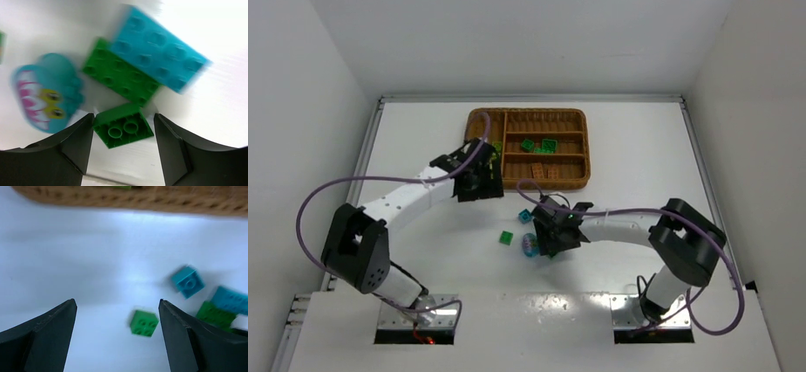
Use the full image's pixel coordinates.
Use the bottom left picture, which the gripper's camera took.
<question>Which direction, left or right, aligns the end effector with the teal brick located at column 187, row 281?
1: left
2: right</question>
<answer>2</answer>
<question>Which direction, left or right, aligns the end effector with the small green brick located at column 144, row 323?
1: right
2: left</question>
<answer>1</answer>
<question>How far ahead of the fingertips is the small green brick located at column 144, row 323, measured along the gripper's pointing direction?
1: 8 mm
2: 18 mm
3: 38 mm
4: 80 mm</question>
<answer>3</answer>
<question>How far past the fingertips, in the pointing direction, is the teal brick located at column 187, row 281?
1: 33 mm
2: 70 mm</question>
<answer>2</answer>
